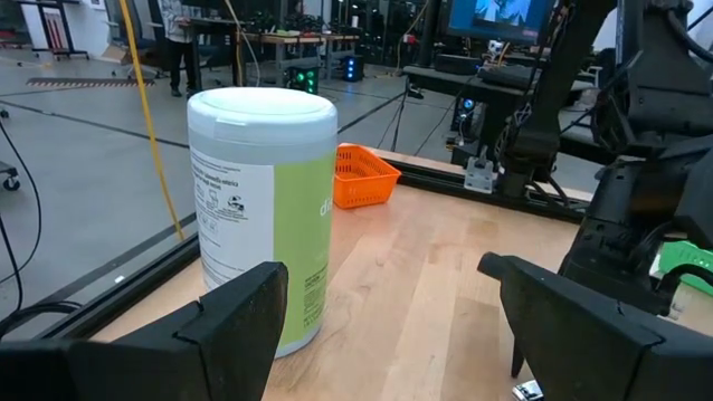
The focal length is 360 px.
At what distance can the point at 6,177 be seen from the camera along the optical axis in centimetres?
220.9

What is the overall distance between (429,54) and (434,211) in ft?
2.771

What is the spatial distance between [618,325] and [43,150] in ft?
11.890

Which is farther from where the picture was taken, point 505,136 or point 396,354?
point 505,136

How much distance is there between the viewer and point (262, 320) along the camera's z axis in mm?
84

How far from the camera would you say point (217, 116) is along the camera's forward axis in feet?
0.743

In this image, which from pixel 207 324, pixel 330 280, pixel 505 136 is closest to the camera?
pixel 207 324

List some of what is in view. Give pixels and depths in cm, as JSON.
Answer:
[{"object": "pale-green canister", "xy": [262, 212], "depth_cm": 24.7}]

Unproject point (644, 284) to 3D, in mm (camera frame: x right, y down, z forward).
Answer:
(202, 59, 249)

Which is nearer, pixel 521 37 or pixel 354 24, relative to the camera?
pixel 521 37

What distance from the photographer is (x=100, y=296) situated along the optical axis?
0.340m

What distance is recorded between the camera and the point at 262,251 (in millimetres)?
262

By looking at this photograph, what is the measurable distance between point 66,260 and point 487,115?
1899mm

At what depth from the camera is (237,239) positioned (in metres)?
0.256

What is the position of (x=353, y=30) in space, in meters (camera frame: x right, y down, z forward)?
(-0.037, -2.343, 5.007)

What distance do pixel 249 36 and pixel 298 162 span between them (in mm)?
4158

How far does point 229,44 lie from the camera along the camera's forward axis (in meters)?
4.152

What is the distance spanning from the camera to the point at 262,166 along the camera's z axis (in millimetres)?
233
